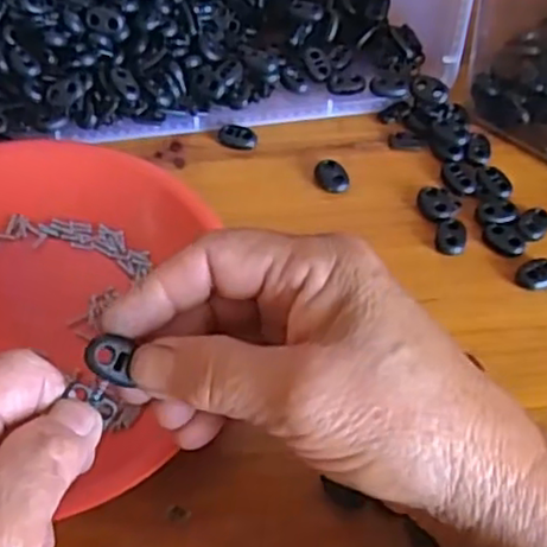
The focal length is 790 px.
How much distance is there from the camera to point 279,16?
1.624ft

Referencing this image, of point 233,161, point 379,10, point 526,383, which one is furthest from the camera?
point 379,10

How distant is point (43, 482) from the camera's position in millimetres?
212

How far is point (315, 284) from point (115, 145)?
0.236m

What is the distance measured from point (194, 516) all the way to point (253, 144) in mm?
210

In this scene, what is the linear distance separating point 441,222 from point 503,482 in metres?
0.209

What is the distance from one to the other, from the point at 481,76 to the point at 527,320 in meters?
0.151

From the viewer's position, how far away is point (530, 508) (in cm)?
22.5

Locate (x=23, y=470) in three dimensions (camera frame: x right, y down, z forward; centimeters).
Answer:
(-6.9, 5.4, 21.2)

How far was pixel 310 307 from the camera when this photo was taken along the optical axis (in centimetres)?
23.8

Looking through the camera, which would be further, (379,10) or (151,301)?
(379,10)

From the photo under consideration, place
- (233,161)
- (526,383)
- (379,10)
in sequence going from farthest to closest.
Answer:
1. (379,10)
2. (233,161)
3. (526,383)

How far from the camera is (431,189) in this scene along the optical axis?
427mm

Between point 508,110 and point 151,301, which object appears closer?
point 151,301

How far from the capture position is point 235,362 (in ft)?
0.760

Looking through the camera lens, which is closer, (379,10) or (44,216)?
(44,216)

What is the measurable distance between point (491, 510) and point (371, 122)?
0.926ft

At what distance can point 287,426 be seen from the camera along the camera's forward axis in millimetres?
223

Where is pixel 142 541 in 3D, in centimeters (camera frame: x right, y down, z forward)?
(-5.3, 10.8, 31.5)

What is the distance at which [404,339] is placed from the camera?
22.9cm

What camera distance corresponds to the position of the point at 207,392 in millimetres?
234

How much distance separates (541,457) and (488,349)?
15.0 cm

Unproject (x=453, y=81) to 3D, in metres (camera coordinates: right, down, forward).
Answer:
(0.101, -0.108, 0.456)
